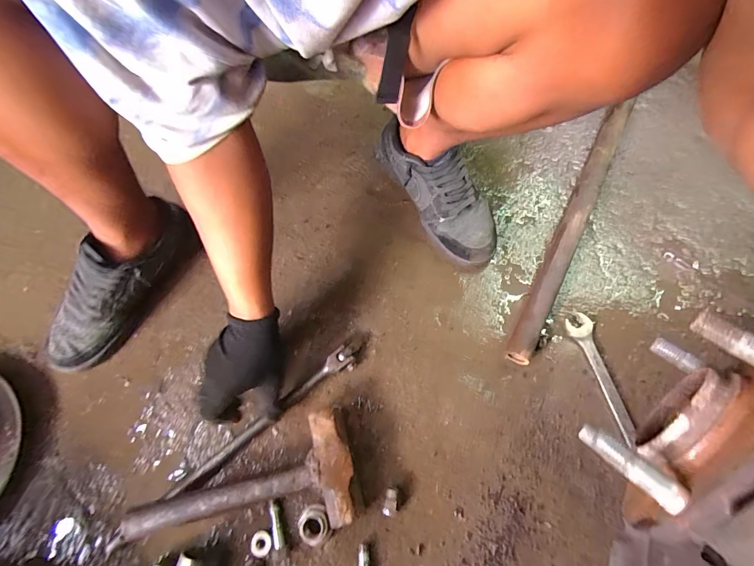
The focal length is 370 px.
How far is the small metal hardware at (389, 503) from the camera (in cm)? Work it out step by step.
Endpoints: (393, 487), (388, 516)
True span ≈ 3.5 cm
Span in pixels = √((393 − 388)² + (516 − 487)²) = 29 px
Distance from the camera = focal length × true span ÷ span in pixels = 370 × 3.5 ÷ 29 = 44.7 cm
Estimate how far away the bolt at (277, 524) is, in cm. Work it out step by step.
Endpoints: (274, 499), (280, 549)
True span ≈ 6.0 cm
Span in pixels = √((280 − 274)² + (549 − 499)²) = 50 px
Distance from the camera = focal length × true span ÷ span in pixels = 370 × 6.0 ÷ 50 = 44.4 cm
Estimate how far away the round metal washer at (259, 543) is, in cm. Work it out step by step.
Endpoints: (261, 529), (261, 558)
True span ≈ 3.4 cm
Span in pixels = 558 − 529 = 29 px
Distance from the camera = focal length × true span ÷ span in pixels = 370 × 3.4 ÷ 29 = 43.4 cm
